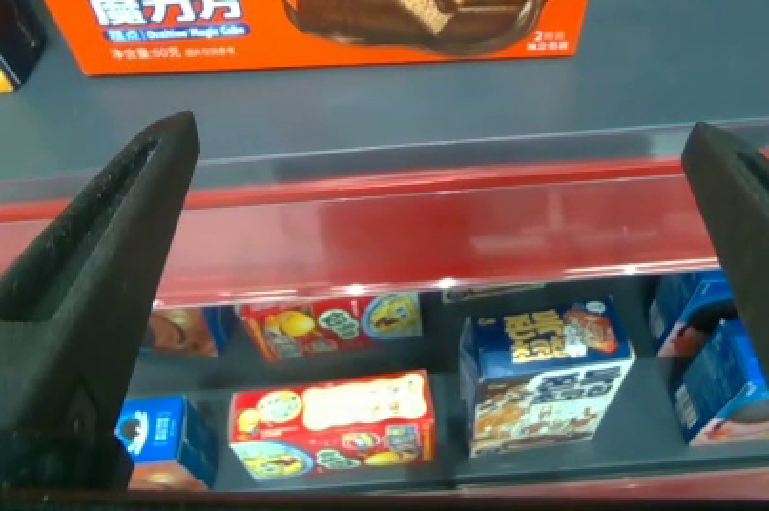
the orange cake box at [346, 424] depth estimate - 42cm
the orange cake box at [346, 424] major axis length - 14cm
